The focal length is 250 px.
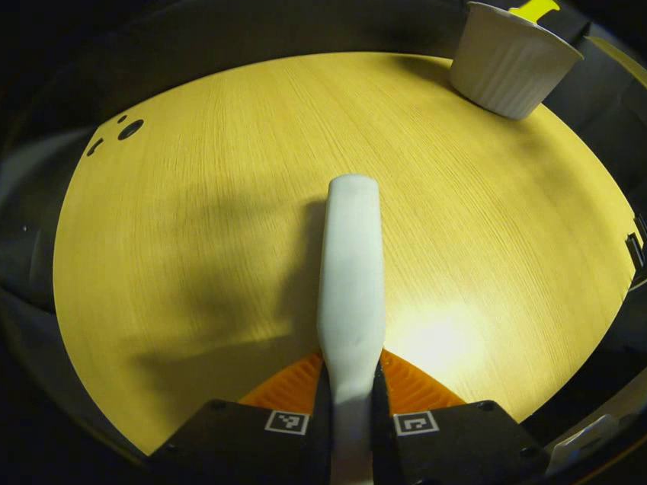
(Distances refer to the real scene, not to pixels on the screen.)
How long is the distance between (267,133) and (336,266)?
0.206 metres

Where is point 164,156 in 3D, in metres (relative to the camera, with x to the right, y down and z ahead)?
(-0.197, -0.117, 0.233)

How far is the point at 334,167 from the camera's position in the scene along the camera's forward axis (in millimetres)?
227

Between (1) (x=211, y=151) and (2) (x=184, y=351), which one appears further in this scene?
(1) (x=211, y=151)

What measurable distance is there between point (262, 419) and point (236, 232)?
0.555 feet

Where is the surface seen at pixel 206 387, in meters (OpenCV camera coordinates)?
(-0.105, 0.140, 0.156)

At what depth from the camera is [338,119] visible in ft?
0.825

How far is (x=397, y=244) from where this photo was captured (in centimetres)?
20.1

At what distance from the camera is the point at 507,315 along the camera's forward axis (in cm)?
17.6

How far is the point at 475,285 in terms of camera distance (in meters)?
0.188

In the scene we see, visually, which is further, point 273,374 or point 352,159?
point 352,159

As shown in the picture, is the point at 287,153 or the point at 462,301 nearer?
the point at 462,301

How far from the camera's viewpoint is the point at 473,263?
0.196 m

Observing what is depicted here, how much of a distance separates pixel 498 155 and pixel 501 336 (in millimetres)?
254

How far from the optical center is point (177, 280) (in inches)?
7.38

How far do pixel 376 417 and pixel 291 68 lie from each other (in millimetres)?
471

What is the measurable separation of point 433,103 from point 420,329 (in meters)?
0.337

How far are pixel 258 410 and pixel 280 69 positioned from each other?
0.459 metres

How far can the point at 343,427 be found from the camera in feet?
0.278

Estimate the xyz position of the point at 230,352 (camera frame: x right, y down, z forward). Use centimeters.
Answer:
(-7.7, 9.9, 16.9)

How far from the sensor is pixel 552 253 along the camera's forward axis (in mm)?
195
